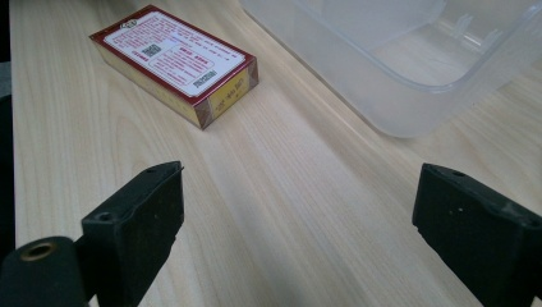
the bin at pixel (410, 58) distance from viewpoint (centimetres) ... 22
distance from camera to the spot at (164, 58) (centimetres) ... 19
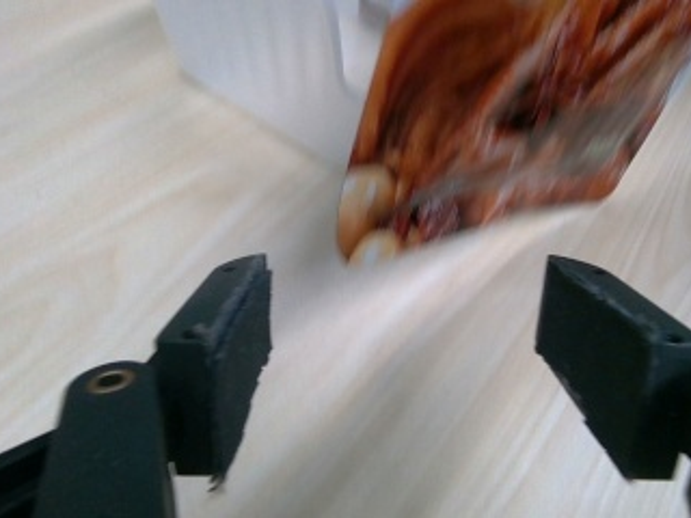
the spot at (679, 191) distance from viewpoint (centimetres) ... 23
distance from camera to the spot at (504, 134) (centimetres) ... 15
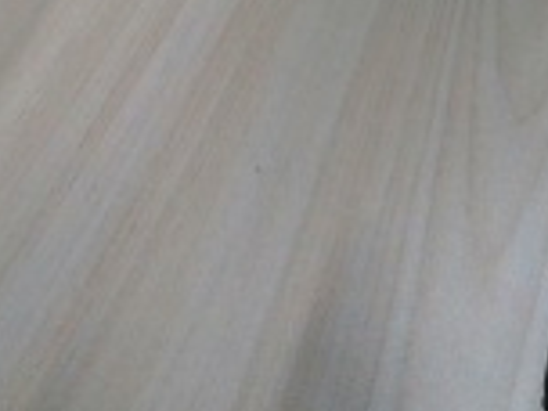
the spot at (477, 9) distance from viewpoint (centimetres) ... 20
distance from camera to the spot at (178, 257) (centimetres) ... 14
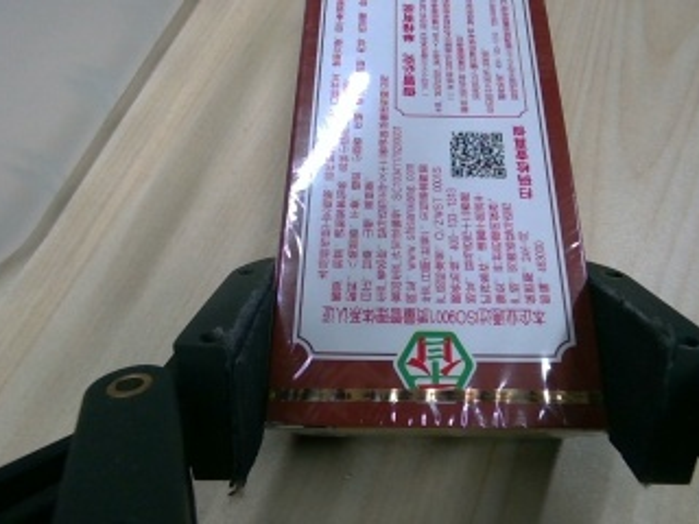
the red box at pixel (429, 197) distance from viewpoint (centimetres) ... 8
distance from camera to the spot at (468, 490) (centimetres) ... 10
